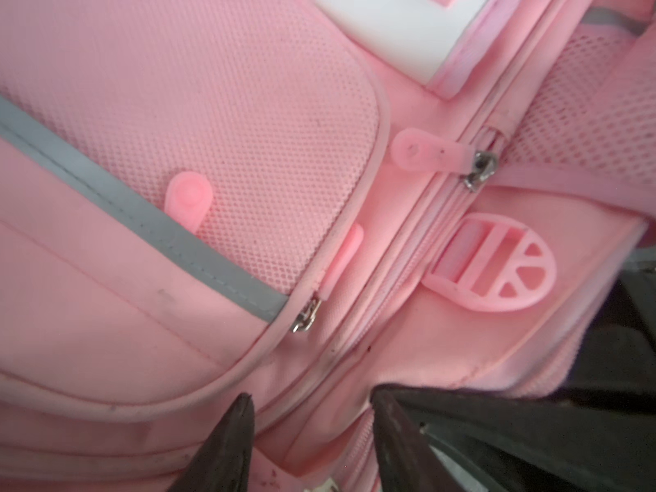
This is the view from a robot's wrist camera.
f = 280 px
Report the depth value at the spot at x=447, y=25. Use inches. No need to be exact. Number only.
4
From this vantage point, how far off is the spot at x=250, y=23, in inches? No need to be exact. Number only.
4
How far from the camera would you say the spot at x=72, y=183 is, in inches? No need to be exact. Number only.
3
